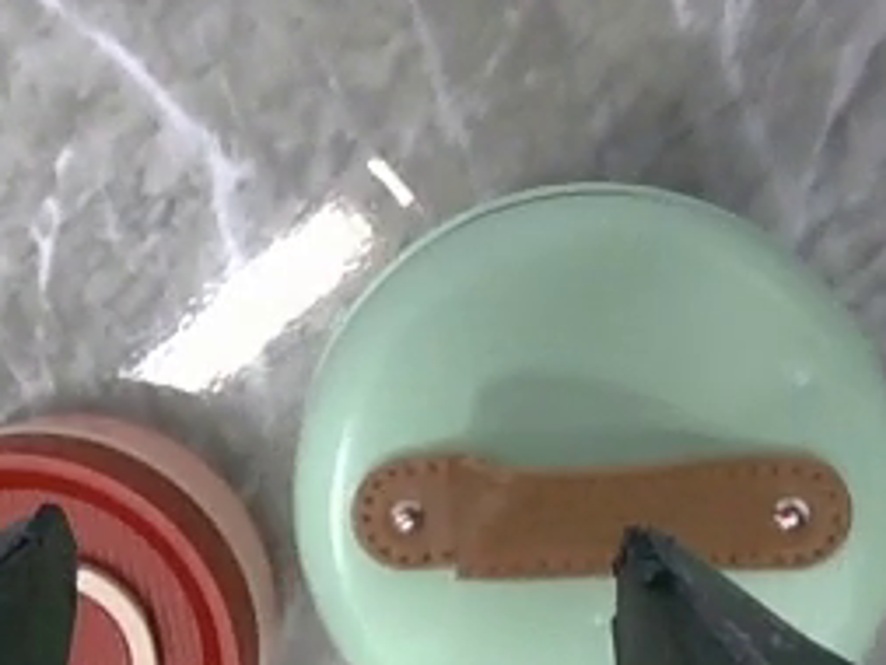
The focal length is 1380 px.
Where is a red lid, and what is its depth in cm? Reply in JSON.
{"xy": [169, 628], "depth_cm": 35.1}
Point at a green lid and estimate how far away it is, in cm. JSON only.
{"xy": [583, 327], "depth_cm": 22.5}
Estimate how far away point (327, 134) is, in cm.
38.7
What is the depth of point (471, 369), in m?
0.23
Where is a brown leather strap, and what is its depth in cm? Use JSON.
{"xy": [457, 512], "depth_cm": 22.6}
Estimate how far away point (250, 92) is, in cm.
38.7
